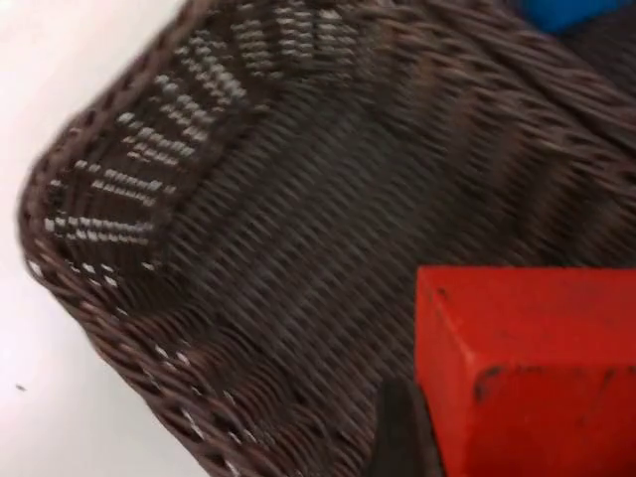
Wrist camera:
In this image, the depth of the spot at pixel 90,389 is roughly 11.8in.
For the spot at pixel 556,285 versus the spot at pixel 306,79, closer to the camera is the spot at pixel 556,285.
The depth at the spot at pixel 270,24 is 11.1in.
The actual distance between the spot at pixel 90,389 and the spot at pixel 109,276 is close to 2.8in.
Relative to the camera, the spot at pixel 210,186 sits at a depth of 11.8in.
The spot at pixel 109,276 sits 10.4in from the camera.
